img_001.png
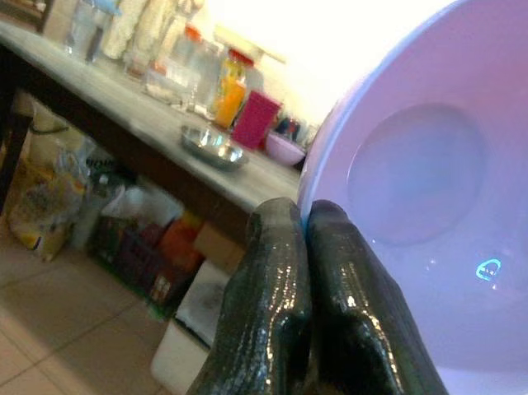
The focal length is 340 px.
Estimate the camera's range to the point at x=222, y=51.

The point at x=222, y=51 sits about 121.4 cm away.

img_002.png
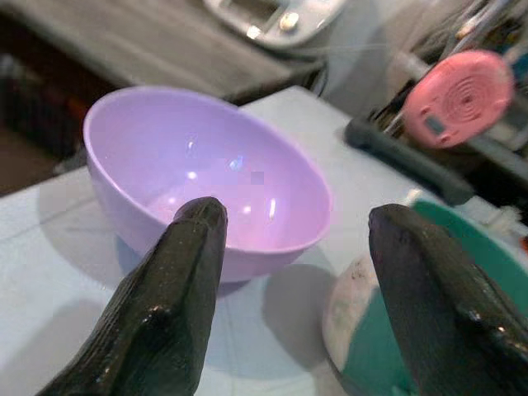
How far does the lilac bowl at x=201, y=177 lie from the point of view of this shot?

It's roughly 25.0 cm from the lens.

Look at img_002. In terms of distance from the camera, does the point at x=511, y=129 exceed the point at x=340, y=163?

yes

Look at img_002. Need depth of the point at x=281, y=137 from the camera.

Looks like 25.3 cm.

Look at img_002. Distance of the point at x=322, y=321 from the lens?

20.1 cm from the camera.

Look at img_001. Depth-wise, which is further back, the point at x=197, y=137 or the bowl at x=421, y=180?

Looks like the point at x=197, y=137.

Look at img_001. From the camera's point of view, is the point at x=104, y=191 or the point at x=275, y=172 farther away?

The point at x=104, y=191 is further away.

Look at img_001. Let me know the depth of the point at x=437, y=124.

It's about 12.9 cm away.

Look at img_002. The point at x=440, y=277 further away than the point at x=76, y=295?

no

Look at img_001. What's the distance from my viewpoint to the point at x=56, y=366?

It's 88.6 cm away.

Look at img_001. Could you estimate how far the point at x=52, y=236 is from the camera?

The depth is 115.0 cm.

